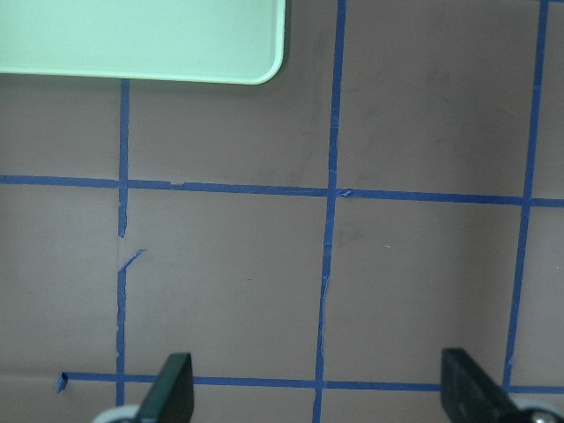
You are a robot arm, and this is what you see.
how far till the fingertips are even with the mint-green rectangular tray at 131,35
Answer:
about 12.5 in
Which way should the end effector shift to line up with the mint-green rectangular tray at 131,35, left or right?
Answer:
left
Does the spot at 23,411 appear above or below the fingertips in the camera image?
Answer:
below
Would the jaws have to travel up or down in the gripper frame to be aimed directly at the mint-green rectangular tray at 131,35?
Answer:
up
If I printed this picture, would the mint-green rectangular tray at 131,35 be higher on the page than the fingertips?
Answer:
yes
